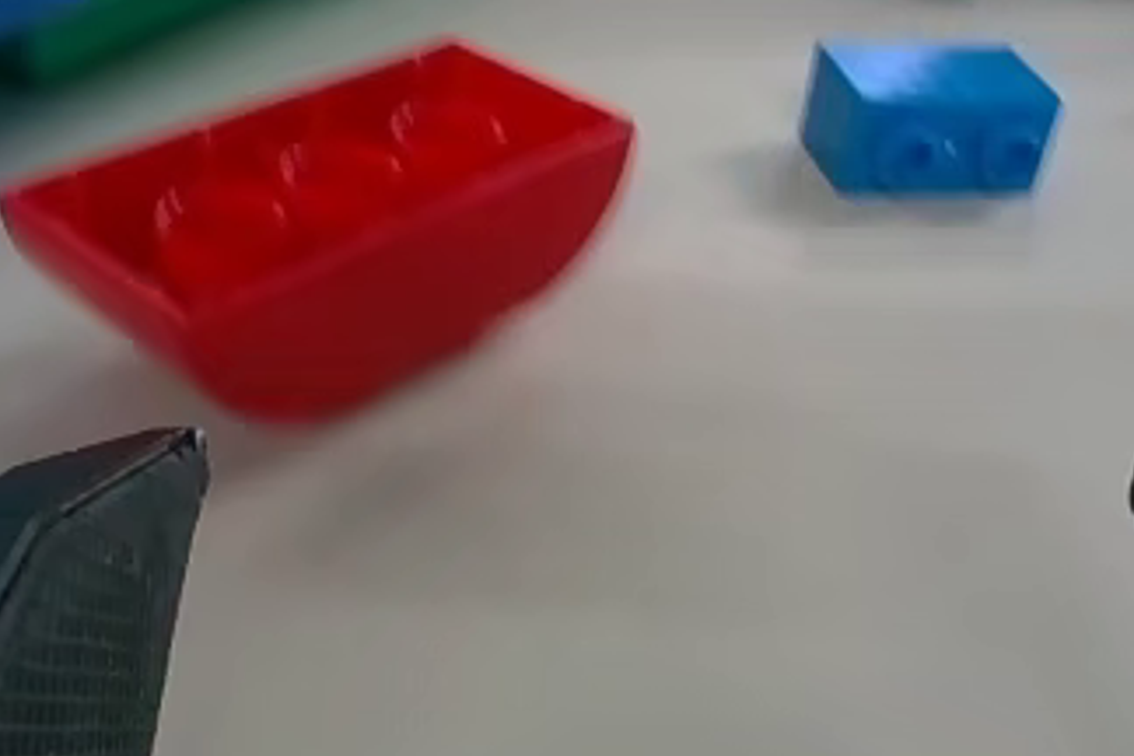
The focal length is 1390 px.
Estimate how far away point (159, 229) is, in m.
0.143
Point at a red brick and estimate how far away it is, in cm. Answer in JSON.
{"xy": [323, 201], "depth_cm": 14.9}
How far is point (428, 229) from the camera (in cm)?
14.6
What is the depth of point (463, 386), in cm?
16.3
